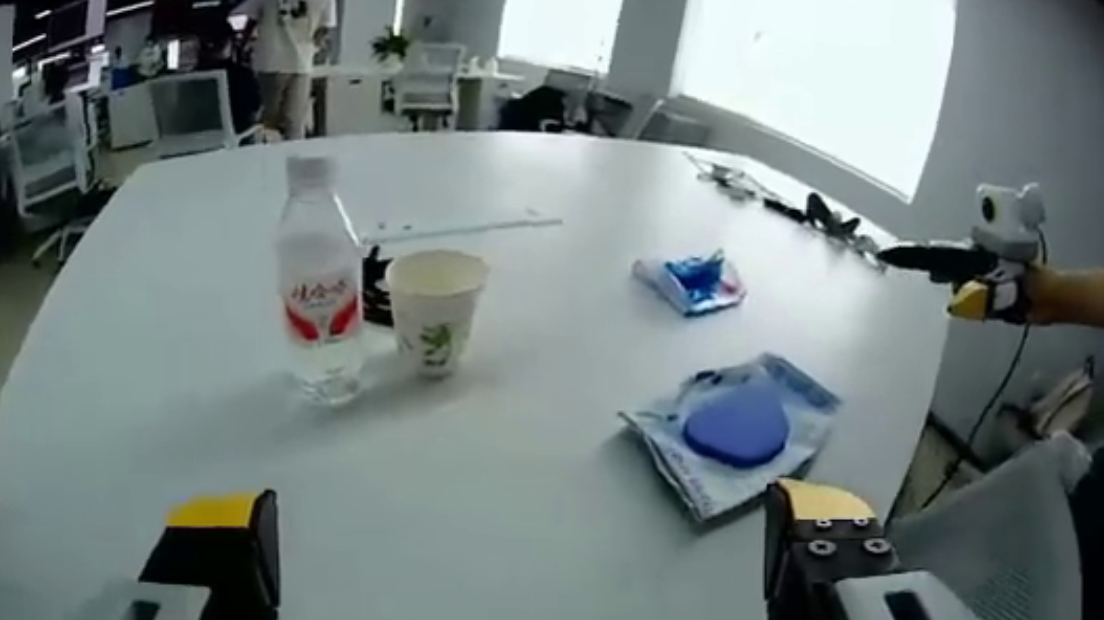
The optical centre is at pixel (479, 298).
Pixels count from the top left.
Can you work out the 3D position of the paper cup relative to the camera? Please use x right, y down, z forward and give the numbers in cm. -5.0, 0.6, 29.8
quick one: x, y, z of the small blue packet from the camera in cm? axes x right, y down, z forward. 22.5, -2.8, 51.1
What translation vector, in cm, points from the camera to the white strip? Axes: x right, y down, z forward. -7.2, -9.9, 57.3
